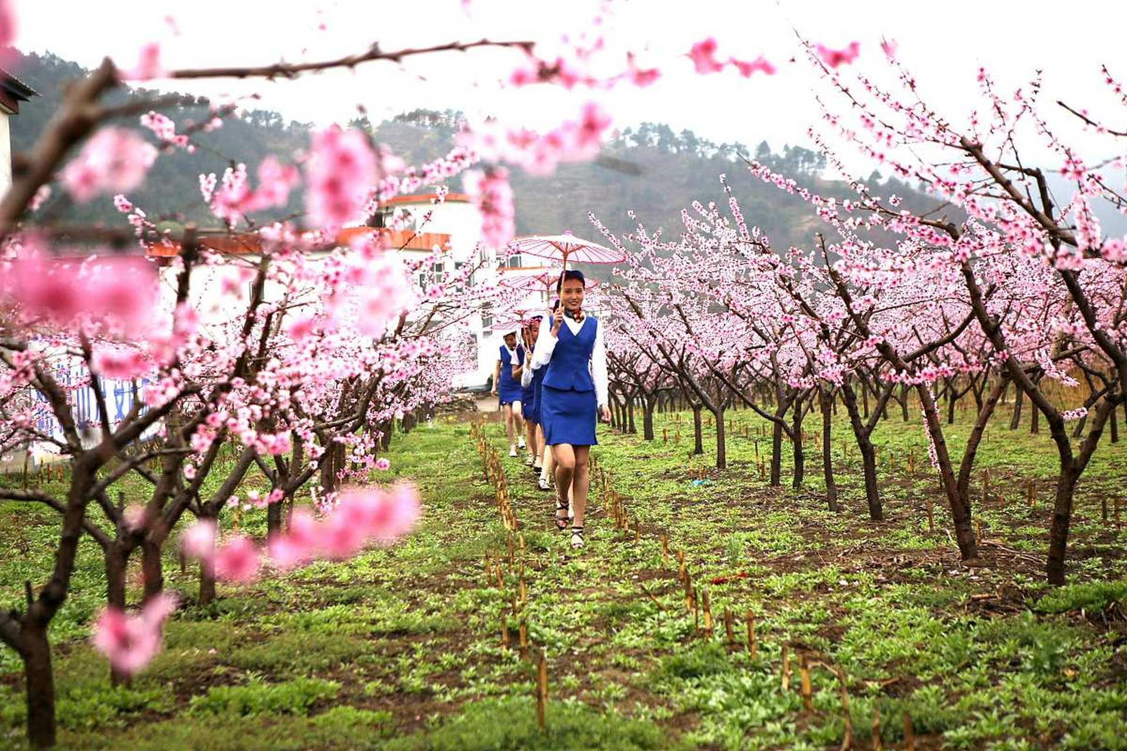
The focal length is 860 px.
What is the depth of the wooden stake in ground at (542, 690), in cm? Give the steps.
Edges: (543, 649), (540, 729)
Actual span ≈ 31.5 cm
Apparent span = √((543 − 540)² + (729 − 649)²) = 80 px
Distance from the camera = focal length × actual span ÷ apparent span = 860 × 31.5 ÷ 80 = 338.6 cm
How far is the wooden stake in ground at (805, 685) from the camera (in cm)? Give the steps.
Edges: (804, 653), (807, 710)
Actual span ≈ 23.9 cm
Apparent span = √((807 − 804)² + (710 − 653)²) = 57 px
Distance from the camera = focal length × actual span ÷ apparent span = 860 × 23.9 ÷ 57 = 360.6 cm
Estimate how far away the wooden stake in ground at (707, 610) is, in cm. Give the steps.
Edges: (704, 589), (709, 636)
Actual span ≈ 24.4 cm
Apparent span = √((709 − 704)² + (636 − 589)²) = 47 px
Distance from the camera = focal length × actual span ÷ apparent span = 860 × 24.4 ÷ 47 = 446.5 cm
